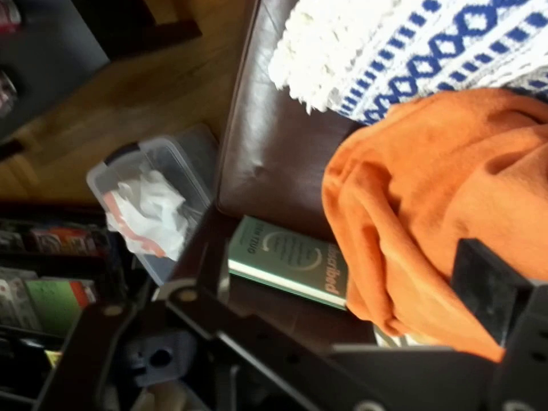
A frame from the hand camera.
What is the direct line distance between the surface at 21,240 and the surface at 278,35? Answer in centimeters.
~140 centimetres
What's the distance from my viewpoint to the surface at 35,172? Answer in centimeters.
~163 centimetres
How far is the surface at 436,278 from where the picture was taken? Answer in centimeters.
~46 centimetres
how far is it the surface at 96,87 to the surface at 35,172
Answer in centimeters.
~51 centimetres
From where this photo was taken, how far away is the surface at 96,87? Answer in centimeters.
~138 centimetres
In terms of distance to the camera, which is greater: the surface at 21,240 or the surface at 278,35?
The surface at 21,240
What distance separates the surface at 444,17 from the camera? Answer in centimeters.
~43 centimetres
